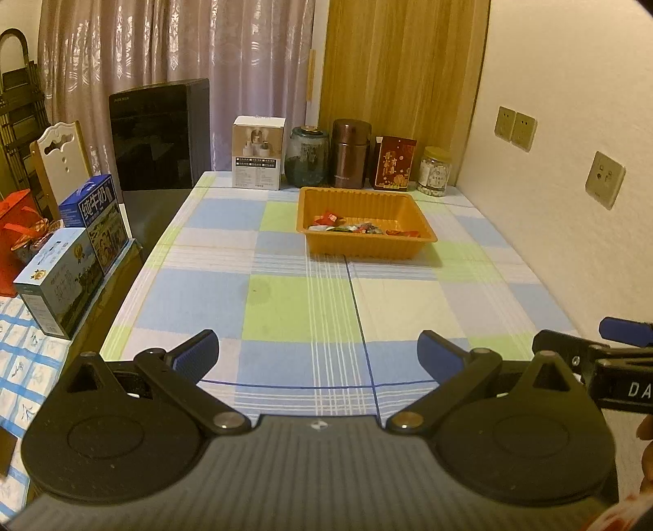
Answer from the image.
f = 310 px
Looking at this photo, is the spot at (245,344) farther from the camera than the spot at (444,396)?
Yes
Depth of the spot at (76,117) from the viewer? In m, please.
1.353
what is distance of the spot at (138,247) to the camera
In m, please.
1.086
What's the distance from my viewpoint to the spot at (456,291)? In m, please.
0.539
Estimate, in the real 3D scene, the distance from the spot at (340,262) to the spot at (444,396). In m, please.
0.519
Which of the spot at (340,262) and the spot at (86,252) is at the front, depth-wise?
spot at (340,262)
